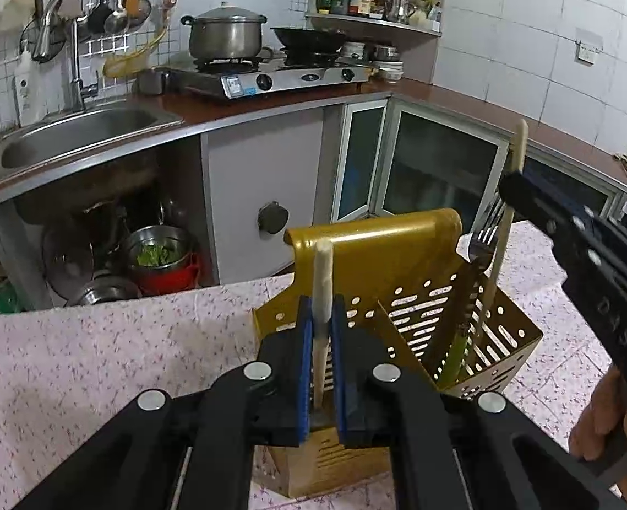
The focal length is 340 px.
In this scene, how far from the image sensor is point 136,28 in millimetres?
891

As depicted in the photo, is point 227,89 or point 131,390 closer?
point 131,390

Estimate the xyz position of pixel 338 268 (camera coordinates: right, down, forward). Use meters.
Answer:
(0.013, 0.007, 0.173)

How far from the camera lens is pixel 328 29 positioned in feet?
5.012

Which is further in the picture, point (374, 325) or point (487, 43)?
point (487, 43)

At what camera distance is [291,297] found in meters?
0.175

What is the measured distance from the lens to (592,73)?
1.049 metres

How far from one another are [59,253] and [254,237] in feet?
2.480

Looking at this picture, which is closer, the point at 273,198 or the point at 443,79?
the point at 273,198

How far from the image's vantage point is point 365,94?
3.912ft

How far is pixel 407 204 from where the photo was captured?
1558 millimetres

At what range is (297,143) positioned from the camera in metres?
1.151

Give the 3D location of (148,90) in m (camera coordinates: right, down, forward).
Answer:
(-0.595, -0.571, 1.011)

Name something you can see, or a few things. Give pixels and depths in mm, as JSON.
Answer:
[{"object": "floral cloth", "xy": [46, 368], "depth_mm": 232}]

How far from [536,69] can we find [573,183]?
2.408ft

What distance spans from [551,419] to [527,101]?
1.714m

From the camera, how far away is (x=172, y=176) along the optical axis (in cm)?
96.5

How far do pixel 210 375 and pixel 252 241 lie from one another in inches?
39.04
